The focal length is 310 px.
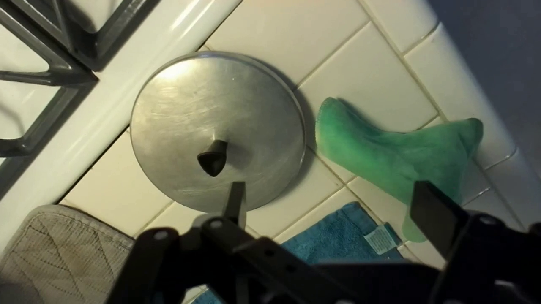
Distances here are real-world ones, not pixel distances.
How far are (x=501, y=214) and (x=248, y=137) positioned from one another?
0.293 metres

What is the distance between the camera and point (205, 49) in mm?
266

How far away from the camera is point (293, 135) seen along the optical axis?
27.3cm

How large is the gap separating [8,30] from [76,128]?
95 mm

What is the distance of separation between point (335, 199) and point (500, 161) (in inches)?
6.65

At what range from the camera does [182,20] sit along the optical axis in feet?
0.840

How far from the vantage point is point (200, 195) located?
30.2 cm

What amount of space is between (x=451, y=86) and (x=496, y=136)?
75 millimetres

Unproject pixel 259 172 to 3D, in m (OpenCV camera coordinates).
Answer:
(-0.012, 0.017, 0.288)

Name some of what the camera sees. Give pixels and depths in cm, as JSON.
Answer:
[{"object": "crumpled green towel", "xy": [388, 156], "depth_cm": 22.6}, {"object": "silver lid", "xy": [253, 97], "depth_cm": 26.1}, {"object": "tiled counter", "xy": [283, 33], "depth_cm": 25.8}]

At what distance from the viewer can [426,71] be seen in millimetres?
270

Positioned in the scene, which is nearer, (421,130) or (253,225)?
(421,130)

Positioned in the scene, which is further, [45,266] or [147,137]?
[45,266]

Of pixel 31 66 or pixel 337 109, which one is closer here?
pixel 337 109

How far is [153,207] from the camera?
0.336 meters

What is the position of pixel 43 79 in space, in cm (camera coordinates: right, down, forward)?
(-18.5, -6.0, 25.0)

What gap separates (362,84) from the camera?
0.275 metres

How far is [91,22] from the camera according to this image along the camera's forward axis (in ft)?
0.891
